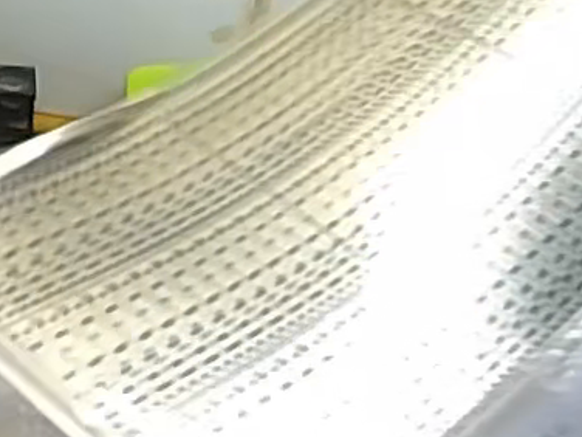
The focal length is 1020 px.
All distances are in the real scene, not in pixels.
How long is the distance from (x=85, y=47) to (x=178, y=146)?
48.4cm

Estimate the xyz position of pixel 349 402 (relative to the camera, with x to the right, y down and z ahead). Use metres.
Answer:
(0.018, 0.060, 0.338)

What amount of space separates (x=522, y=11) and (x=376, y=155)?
4.45 inches

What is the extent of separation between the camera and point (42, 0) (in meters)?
0.86

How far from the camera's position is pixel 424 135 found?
17.88 inches

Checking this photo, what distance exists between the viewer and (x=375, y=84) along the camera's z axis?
47.5cm

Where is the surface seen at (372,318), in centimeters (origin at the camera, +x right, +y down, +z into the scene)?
(2.8, 3.6, 37.2)

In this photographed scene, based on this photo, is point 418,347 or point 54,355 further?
point 418,347

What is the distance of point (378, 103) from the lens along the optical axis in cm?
46.7

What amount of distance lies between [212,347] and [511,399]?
0.10m

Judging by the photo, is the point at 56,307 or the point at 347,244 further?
the point at 347,244

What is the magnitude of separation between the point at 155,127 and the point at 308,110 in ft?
0.23

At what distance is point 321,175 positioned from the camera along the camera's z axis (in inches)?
17.00

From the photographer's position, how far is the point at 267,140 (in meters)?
0.44

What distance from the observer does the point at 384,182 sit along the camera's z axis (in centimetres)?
43.3

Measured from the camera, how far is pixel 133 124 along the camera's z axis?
0.44 m

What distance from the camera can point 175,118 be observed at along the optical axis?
0.45 meters

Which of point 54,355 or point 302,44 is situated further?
point 302,44

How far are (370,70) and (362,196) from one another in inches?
3.26

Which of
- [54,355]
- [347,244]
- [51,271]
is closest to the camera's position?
[54,355]

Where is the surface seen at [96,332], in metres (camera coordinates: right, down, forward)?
(-0.065, 0.038, 0.336)

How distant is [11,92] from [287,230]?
51.8 cm

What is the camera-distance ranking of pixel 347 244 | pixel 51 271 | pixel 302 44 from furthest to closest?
1. pixel 302 44
2. pixel 347 244
3. pixel 51 271
